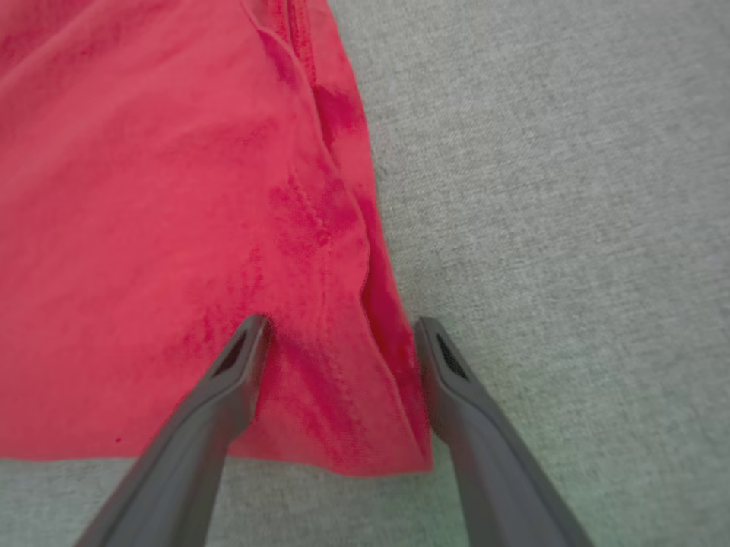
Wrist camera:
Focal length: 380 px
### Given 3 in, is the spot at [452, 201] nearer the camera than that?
No.

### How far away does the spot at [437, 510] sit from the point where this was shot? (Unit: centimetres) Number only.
8.5

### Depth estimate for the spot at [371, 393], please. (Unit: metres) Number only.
0.091

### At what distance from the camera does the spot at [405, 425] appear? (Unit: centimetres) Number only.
8.8

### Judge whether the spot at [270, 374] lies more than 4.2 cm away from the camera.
Yes.

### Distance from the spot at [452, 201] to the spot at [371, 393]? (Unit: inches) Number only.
2.2

